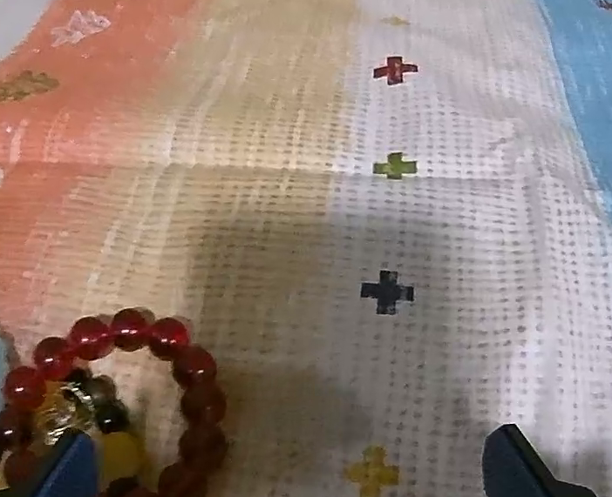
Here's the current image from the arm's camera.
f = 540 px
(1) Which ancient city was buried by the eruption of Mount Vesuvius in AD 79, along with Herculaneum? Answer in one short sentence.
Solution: The city of Pompeii was buried by that eruption.
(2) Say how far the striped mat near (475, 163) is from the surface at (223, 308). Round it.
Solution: 11 centimetres
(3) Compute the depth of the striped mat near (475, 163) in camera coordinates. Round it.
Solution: 20 centimetres
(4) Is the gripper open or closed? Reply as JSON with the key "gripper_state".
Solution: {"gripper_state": "open"}
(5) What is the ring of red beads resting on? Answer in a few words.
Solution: On a colourful patterned cloth.
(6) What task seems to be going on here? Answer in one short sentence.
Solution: The gripper seems to be reaching over a cloth, perhaps to pick up a beaded bracelet.
